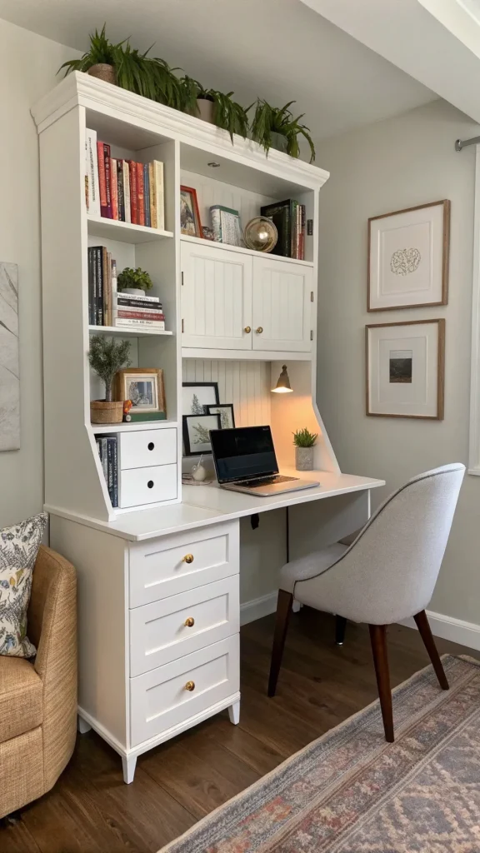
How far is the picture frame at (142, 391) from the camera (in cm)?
215.8
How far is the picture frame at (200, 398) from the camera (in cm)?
270.3
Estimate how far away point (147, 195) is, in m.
2.105
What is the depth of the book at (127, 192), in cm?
204.7
